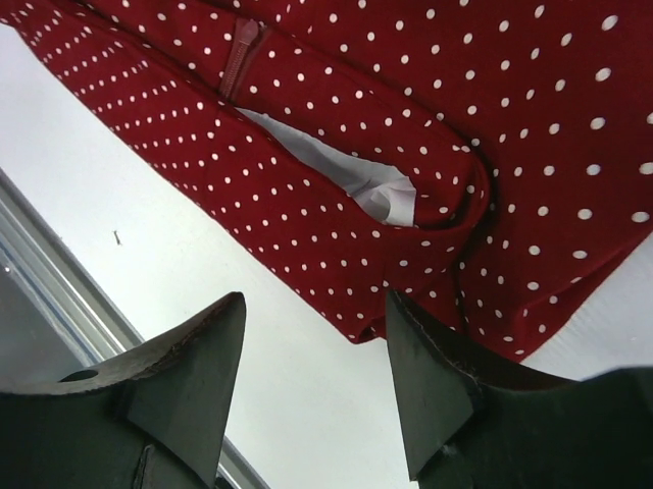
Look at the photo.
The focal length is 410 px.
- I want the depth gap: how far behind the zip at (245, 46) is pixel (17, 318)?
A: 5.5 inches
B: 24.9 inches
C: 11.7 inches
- C
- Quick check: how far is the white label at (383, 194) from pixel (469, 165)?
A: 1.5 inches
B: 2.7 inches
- A
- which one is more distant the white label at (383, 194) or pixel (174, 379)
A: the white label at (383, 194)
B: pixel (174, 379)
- A
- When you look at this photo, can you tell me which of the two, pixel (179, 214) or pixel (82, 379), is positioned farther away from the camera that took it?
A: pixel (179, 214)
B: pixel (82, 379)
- A
